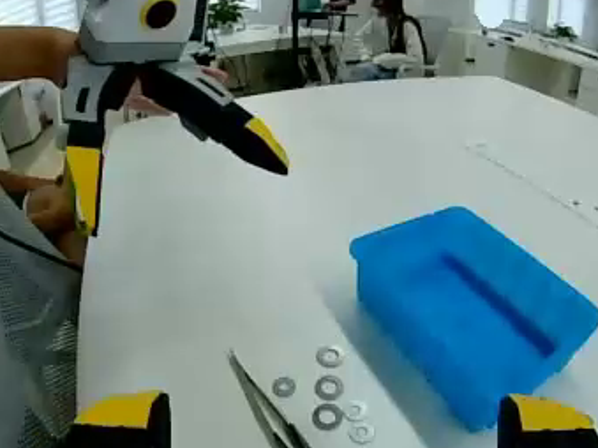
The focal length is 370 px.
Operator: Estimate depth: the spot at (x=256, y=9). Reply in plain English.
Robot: The distance between the lens and the spot at (x=256, y=9) is 155.3in.
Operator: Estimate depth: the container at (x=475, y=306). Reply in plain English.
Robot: The distance between the lens and the container at (x=475, y=306) is 11.0in.
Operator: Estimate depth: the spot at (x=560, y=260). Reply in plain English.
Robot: The distance between the lens and the spot at (x=560, y=260) is 12.5in.
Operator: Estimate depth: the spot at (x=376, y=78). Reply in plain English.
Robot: The distance between the lens and the spot at (x=376, y=78) is 86.2in.
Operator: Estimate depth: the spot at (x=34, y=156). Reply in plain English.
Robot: The distance between the lens and the spot at (x=34, y=156) is 114.7in.
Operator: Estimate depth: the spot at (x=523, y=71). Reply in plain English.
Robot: The distance between the lens and the spot at (x=523, y=71) is 101.1in.
